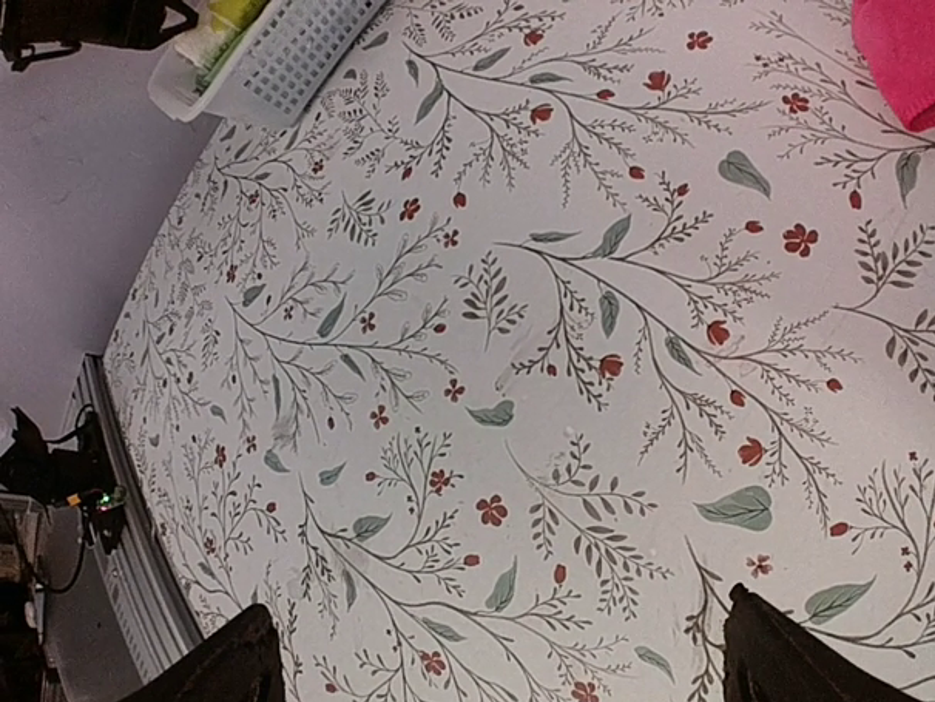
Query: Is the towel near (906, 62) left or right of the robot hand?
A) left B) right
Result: B
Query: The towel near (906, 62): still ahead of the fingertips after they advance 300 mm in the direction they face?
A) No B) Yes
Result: A
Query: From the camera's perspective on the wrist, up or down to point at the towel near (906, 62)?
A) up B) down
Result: A
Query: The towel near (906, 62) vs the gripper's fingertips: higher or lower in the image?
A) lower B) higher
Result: B
